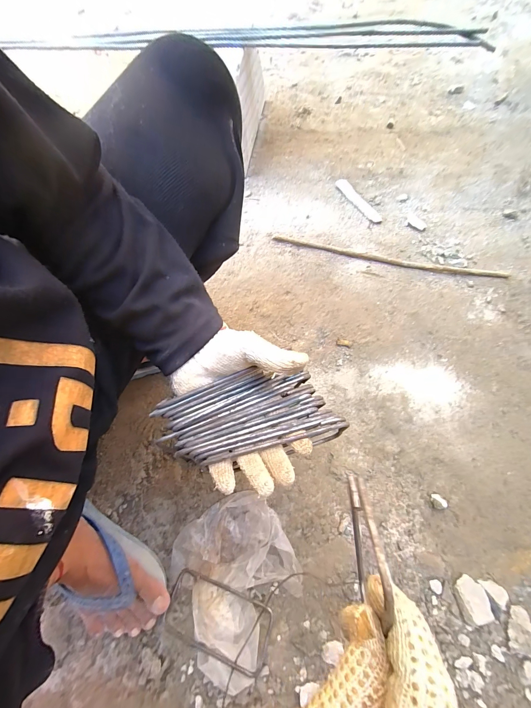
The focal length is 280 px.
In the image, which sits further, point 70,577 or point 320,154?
point 320,154

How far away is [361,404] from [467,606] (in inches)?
12.39

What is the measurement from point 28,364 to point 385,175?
0.813 metres

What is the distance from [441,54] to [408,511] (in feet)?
3.830

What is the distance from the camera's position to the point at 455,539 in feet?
1.493

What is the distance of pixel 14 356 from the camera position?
0.512ft

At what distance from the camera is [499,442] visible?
50.0 centimetres

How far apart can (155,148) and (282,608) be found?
23.04 inches

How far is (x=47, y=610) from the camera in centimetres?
39.3

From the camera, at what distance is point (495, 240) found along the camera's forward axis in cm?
62.8

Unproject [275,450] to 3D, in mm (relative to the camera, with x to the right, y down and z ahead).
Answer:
(9, 90, 264)

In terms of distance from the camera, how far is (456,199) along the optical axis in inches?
26.18

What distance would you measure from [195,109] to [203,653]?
0.619 meters

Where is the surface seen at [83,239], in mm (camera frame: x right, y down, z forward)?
(-149, -94, 232)

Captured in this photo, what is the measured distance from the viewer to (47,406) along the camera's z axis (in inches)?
6.10

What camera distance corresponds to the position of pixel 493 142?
0.729 meters

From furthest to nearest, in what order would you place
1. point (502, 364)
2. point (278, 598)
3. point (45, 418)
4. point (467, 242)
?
point (467, 242), point (502, 364), point (278, 598), point (45, 418)

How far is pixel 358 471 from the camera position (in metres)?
0.477

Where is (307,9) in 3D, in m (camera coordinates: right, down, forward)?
(0.132, -1.071, 0.882)

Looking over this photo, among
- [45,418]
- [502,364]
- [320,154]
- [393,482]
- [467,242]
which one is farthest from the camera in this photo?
[320,154]

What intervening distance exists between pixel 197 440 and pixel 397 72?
114.4cm

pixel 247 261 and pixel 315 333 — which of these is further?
pixel 247 261

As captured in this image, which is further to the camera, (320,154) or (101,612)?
(320,154)
